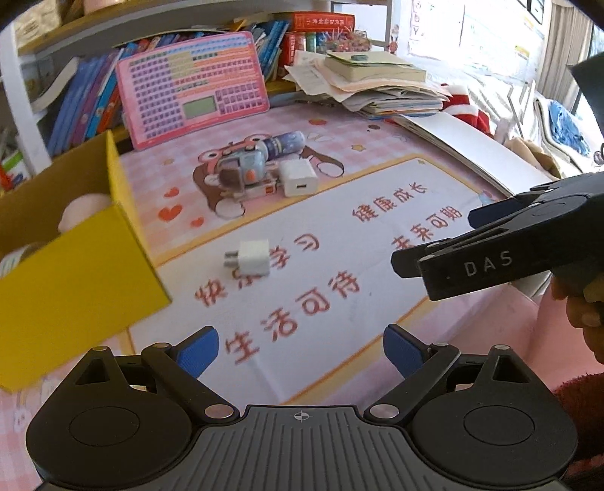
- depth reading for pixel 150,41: 41 cm
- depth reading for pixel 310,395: 19 cm
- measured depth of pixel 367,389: 19 cm
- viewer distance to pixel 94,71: 37 cm
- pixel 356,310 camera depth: 24 cm
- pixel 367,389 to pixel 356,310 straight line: 7 cm
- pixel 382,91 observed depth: 51 cm
